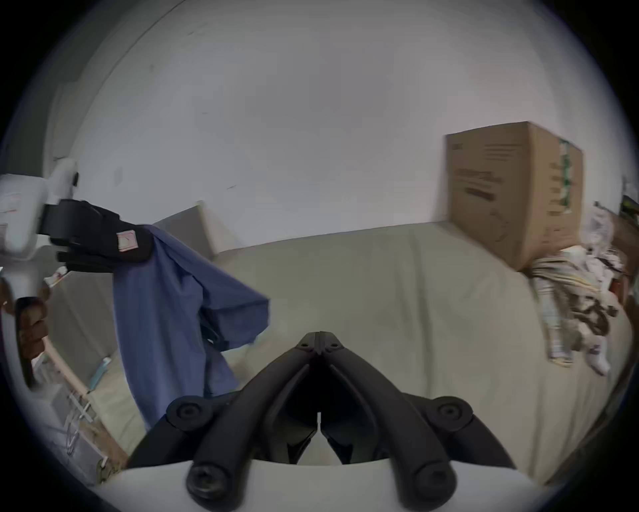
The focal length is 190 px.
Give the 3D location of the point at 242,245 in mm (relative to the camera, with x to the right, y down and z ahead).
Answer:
(-503, -71, 1165)

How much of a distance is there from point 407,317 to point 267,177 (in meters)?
0.953

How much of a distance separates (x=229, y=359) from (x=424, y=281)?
582 millimetres

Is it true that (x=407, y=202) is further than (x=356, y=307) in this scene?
Yes

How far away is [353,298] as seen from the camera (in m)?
0.520

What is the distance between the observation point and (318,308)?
20.22 inches

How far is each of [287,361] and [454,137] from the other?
110.9 cm

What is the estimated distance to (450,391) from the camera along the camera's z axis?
0.220 metres

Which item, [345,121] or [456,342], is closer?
[456,342]

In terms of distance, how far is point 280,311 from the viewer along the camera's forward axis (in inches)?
20.98

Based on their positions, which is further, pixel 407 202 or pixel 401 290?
pixel 407 202

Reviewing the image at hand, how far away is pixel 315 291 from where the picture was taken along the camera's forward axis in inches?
23.27

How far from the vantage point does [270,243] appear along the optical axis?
1136 mm

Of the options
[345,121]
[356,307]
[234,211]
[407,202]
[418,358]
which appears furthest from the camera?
[234,211]

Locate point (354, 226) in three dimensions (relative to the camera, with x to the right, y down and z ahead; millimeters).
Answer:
(197, -167, 1038)

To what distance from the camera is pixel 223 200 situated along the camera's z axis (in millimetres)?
1050

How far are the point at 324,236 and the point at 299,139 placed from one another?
0.552m

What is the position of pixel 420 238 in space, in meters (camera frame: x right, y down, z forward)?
(0.467, -0.084, 0.796)

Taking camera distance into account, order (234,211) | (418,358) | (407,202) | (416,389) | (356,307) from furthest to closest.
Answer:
(234,211), (407,202), (356,307), (418,358), (416,389)

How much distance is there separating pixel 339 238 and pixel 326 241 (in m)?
0.072

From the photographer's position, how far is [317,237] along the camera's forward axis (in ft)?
3.489

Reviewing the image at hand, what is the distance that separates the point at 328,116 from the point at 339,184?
375mm

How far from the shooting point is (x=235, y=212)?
107.5cm
